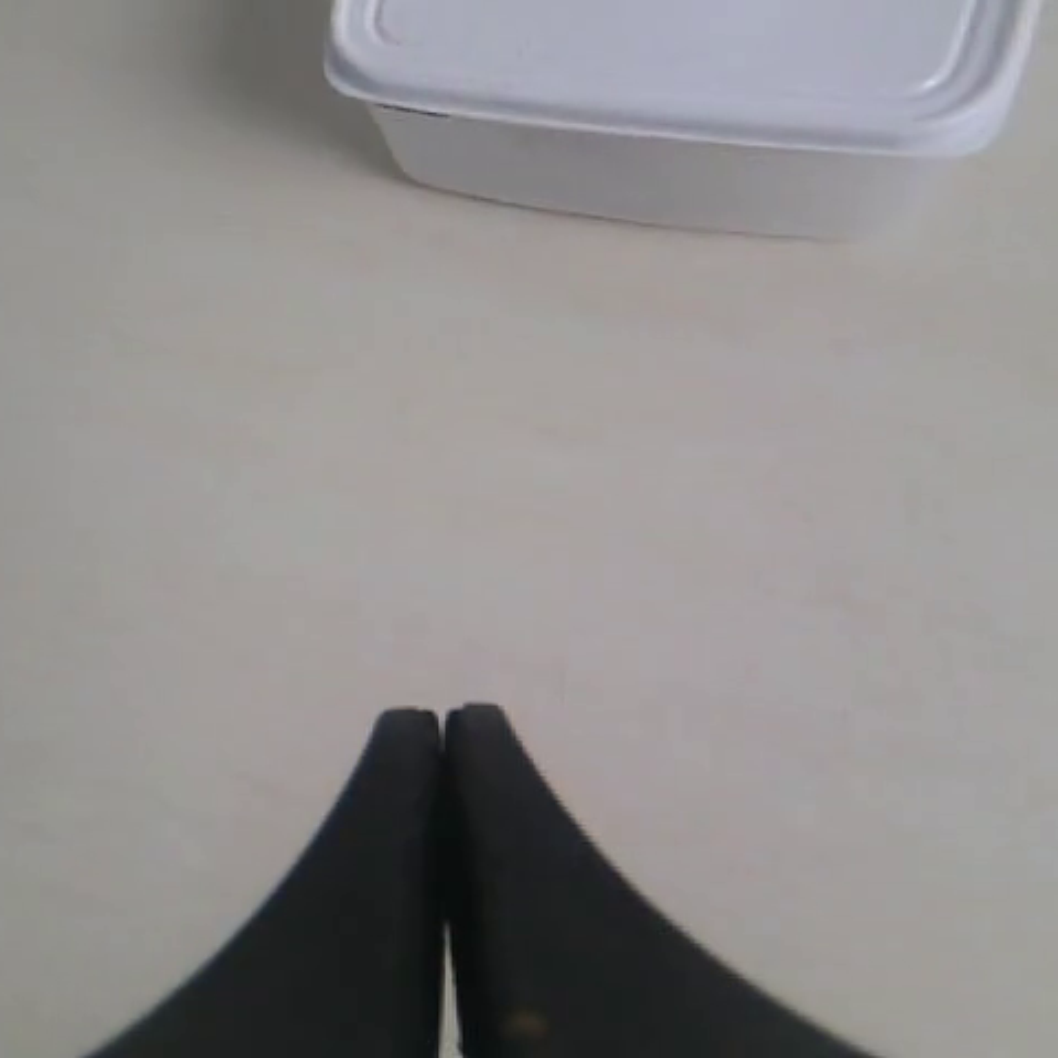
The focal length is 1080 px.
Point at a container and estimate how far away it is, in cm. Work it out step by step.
Position in the image: (682, 102)
Endpoints: (373, 119), (1006, 119)
Size in the image = 1006 - 373 = 633 px
True size ≈ 18.0 cm
Depth = focal length × true size / size in the image = 1080 × 18.0 / 633 = 30.7 cm
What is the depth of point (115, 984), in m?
0.327
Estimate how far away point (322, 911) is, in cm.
7.8
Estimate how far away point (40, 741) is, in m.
0.359
